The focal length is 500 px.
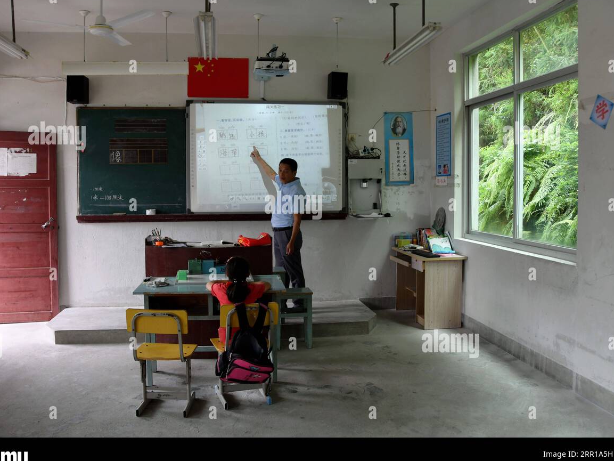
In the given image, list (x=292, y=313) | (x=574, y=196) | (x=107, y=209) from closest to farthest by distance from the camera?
(x=574, y=196)
(x=292, y=313)
(x=107, y=209)

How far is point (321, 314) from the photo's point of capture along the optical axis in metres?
5.65

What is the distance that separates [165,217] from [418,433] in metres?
3.88

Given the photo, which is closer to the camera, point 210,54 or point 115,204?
point 210,54

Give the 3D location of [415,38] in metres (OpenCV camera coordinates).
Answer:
(0.97, -1.73, 4.58)

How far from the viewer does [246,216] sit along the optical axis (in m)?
6.08

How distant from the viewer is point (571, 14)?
411 cm

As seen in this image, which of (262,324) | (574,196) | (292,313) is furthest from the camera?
(292,313)

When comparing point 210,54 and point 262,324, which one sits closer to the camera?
point 262,324

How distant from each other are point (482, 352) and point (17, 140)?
548cm

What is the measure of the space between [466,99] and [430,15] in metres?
0.99

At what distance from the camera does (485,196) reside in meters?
5.45

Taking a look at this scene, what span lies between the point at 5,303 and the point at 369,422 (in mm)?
4596

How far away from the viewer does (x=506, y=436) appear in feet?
10.5

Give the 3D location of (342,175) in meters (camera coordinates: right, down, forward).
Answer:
(0.44, -0.68, 6.27)

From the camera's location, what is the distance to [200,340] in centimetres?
453

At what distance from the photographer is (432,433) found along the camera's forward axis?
10.6ft

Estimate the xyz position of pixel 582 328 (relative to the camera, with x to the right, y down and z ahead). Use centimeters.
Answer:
(206, 73, 384)

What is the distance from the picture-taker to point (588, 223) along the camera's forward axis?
3.81m

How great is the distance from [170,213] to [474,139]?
11.8 feet

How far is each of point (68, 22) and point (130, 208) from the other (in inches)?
85.0

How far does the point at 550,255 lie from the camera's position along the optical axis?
4.35 metres

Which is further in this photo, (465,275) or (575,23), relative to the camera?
(465,275)
